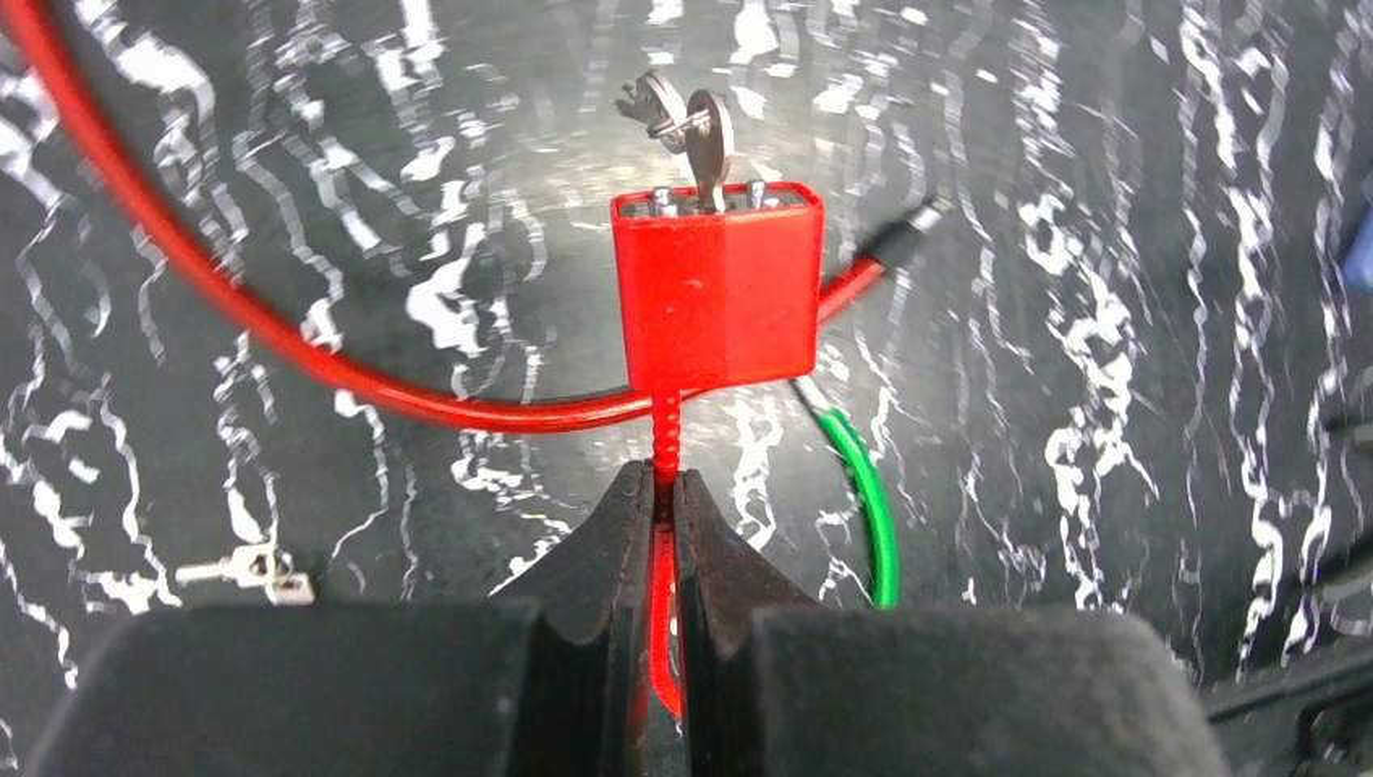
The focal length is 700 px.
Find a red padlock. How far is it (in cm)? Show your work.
Position in the image: (718, 267)
Opposite edges: (620, 294), (818, 278)
Apparent span = √((818 - 620)² + (294 - 278)²) = 199 px
Real span ≈ 3.2 cm
Distance = focal length × real span / apparent span = 700 × 3.2 / 199 = 11.3 cm
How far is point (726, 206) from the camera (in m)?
0.109
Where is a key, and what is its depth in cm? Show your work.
Position in the image: (245, 567)
Opposite edges: (187, 565), (277, 565)
Apparent span = 277 - 187 = 90 px
Real span ≈ 3.9 cm
Distance = focal length × real span / apparent span = 700 × 3.9 / 90 = 30.3 cm
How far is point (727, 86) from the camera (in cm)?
31.8
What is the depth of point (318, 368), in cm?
30.0
